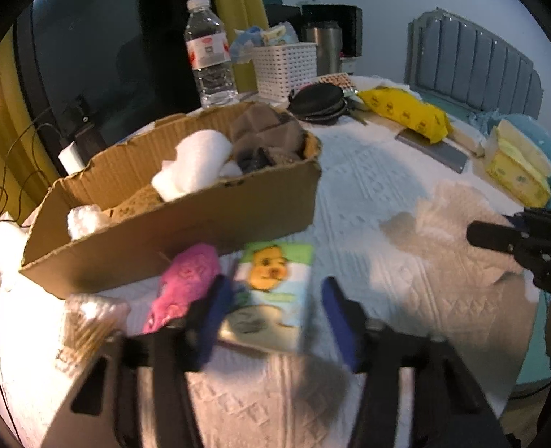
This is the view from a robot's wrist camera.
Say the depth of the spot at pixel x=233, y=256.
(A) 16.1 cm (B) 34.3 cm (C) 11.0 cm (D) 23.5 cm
A
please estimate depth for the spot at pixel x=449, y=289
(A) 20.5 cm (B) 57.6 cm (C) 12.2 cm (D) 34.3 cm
C
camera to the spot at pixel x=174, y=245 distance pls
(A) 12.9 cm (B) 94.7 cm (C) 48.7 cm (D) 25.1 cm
A
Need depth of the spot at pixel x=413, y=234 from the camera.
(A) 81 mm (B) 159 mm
B
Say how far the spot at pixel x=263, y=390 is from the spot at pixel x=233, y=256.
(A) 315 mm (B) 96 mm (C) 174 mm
B
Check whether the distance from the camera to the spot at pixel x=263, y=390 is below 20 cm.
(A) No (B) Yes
B
